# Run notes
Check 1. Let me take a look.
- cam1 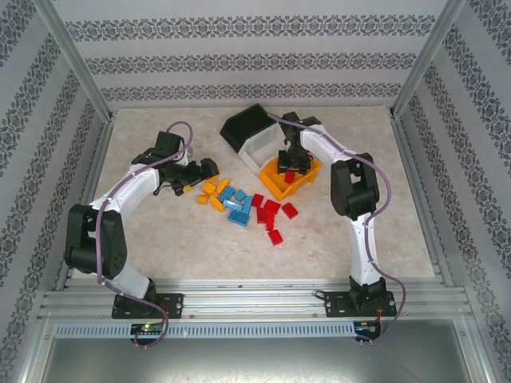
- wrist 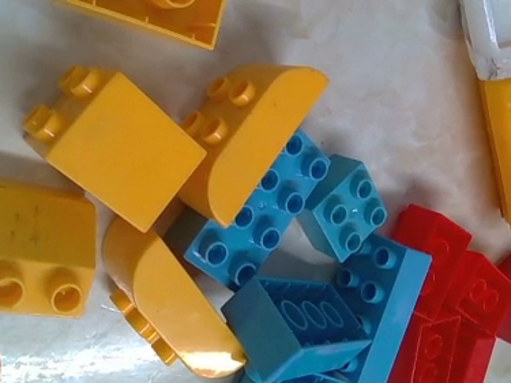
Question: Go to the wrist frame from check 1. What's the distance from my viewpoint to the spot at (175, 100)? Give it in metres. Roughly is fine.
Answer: Approx. 0.19 m.

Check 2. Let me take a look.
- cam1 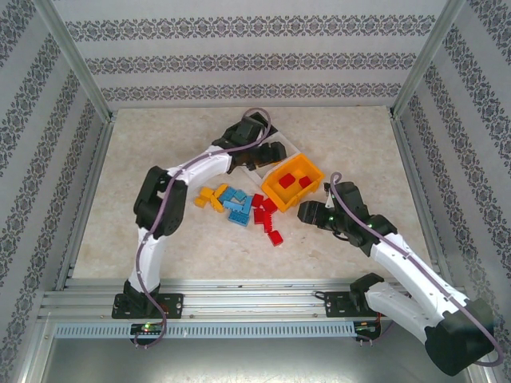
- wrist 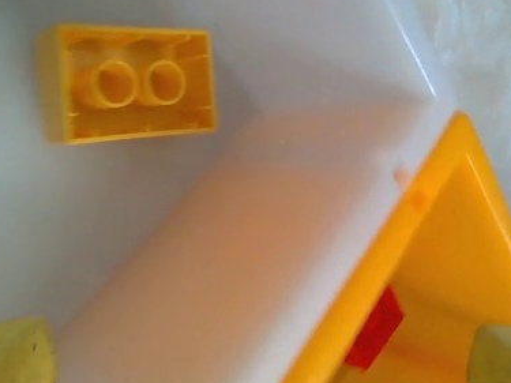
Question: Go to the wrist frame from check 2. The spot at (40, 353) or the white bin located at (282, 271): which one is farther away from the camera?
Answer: The white bin located at (282, 271).

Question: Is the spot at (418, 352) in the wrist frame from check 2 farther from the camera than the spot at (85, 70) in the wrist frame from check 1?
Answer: Yep.

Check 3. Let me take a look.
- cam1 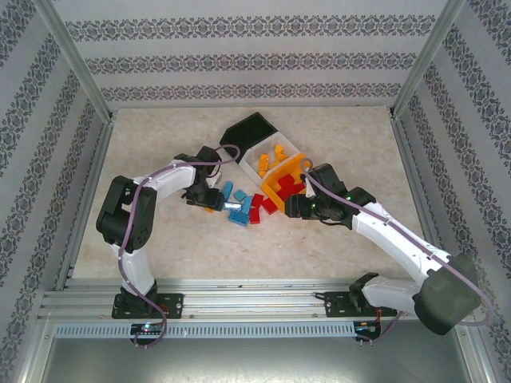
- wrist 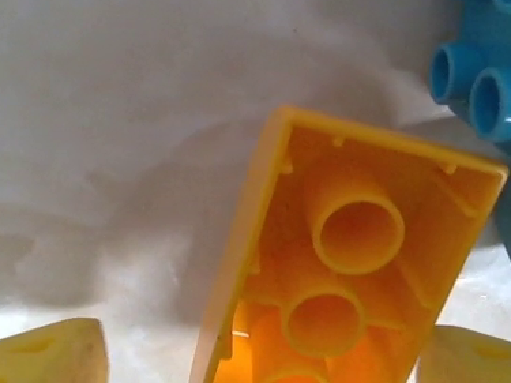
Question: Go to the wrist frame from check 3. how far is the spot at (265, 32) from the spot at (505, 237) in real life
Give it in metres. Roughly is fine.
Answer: Approx. 0.06 m.

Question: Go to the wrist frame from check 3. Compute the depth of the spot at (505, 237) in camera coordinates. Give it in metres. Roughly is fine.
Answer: Approx. 0.10 m.

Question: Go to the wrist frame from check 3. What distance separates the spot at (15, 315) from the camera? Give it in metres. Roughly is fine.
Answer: Approx. 0.11 m.

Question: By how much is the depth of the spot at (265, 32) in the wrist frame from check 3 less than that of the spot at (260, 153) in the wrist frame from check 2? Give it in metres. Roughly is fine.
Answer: 0.09 m.

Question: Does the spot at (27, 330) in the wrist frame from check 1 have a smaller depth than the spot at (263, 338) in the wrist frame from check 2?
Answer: Nope.

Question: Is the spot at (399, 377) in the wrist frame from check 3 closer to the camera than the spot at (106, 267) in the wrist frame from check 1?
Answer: Yep.

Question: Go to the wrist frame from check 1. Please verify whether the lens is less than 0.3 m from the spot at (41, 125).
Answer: Yep.

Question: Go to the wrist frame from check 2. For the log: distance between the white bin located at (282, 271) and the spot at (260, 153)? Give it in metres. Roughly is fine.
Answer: Approx. 0.06 m.

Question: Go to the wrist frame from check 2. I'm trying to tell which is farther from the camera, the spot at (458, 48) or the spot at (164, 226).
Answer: The spot at (458, 48).

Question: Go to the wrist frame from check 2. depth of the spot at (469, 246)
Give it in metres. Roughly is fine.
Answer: Approx. 0.19 m.

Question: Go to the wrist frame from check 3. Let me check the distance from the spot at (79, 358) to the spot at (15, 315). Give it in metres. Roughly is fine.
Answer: Approx. 0.03 m.

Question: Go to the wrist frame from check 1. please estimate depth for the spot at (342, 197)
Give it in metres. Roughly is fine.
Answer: Approx. 0.22 m.

